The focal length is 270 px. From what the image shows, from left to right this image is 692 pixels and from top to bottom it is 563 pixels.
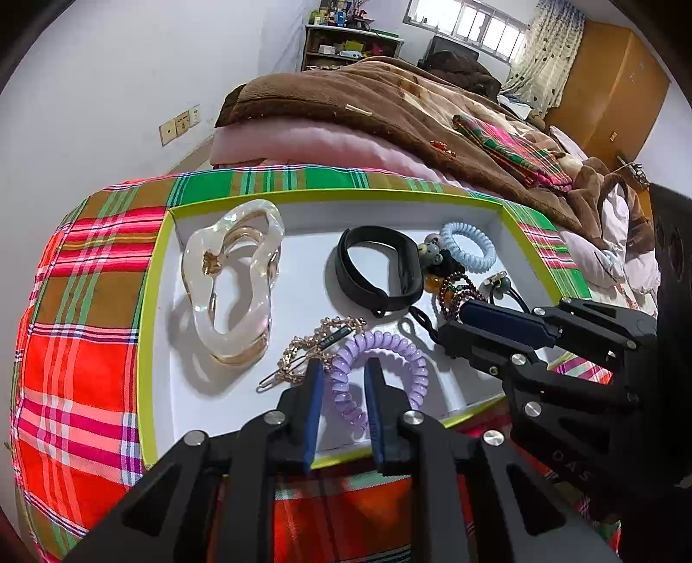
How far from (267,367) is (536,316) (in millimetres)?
148

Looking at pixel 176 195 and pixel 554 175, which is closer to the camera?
pixel 176 195

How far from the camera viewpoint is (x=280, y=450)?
0.221 ft

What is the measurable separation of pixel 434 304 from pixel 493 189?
0.334m

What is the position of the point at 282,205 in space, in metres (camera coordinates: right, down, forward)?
(-0.040, -0.061, 0.167)

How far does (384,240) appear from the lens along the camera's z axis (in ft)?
0.600

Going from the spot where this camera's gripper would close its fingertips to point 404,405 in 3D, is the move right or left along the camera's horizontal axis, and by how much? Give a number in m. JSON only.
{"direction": "right", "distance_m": 0.023}

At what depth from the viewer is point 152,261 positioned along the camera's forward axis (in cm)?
11.6

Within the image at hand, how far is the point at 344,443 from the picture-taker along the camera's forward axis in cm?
11.8

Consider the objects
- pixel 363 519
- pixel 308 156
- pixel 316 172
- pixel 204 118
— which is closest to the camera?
pixel 363 519

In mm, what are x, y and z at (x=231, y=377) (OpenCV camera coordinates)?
(-57, 41, 125)

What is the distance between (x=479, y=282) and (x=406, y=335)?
0.086 m

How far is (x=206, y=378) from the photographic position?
4.80 inches

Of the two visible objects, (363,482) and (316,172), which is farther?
(316,172)

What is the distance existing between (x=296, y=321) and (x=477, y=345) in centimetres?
9.8

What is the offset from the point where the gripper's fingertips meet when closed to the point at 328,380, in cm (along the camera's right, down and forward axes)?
(-0.7, 0.7, 0.1)

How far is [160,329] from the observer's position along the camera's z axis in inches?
4.57

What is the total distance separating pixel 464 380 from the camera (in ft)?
0.476

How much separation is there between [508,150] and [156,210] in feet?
2.266

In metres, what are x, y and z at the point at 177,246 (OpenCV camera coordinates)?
(-0.111, -0.035, 0.152)

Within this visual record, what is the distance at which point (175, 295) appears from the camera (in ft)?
0.467

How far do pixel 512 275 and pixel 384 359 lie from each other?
154mm

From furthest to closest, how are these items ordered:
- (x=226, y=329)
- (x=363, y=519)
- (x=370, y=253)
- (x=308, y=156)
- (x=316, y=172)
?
(x=308, y=156) → (x=316, y=172) → (x=370, y=253) → (x=226, y=329) → (x=363, y=519)

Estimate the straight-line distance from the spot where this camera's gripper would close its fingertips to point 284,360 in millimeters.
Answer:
30

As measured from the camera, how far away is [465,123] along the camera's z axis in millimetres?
516

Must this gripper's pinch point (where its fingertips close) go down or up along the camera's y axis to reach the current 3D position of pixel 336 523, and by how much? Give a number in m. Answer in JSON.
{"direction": "down", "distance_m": 0.075}
